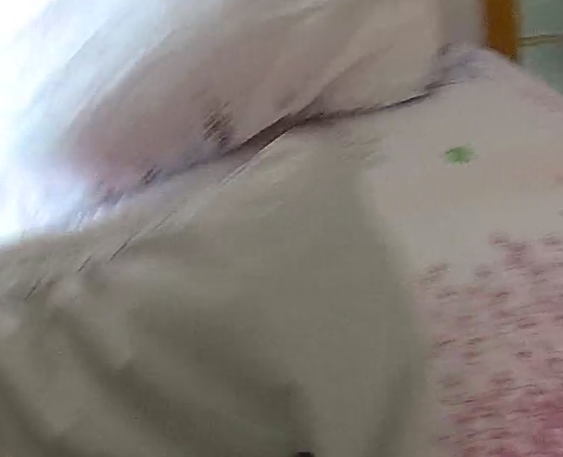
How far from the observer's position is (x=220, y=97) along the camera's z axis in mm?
370

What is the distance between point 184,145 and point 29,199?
0.480 feet

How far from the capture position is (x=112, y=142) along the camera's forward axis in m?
0.377

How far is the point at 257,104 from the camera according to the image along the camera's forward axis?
0.381 metres

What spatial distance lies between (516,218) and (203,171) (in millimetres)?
246

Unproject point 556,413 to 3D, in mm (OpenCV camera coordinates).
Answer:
(142, 78, 203)

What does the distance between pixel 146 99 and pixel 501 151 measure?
28.0cm

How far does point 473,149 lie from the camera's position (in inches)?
14.77

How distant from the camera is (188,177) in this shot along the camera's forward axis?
1.312ft

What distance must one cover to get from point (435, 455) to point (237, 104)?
0.283m

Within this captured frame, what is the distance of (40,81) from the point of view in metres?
0.358

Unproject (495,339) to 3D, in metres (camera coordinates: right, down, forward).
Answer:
(0.117, 0.051, 0.242)

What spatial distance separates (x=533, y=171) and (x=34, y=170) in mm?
406

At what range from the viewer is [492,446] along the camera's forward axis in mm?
198

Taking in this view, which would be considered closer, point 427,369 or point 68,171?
point 427,369

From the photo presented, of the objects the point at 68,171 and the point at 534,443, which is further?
the point at 68,171

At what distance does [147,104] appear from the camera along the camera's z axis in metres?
0.364

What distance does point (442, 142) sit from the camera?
1.272 ft

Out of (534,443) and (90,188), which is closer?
(534,443)

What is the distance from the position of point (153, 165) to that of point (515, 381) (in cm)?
31.0

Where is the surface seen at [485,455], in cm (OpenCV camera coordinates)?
(10.0, 9.5, 19.5)
